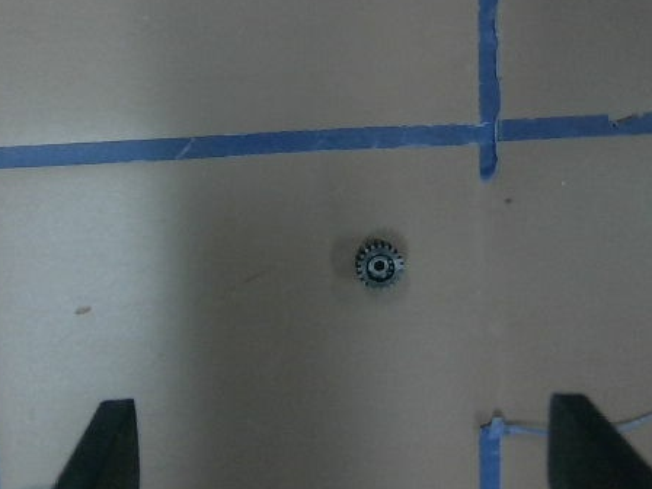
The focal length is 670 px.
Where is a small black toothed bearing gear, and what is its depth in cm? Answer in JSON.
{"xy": [380, 264], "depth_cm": 31.4}
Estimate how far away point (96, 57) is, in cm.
30.6
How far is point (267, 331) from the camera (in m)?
0.319
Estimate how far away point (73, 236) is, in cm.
31.4
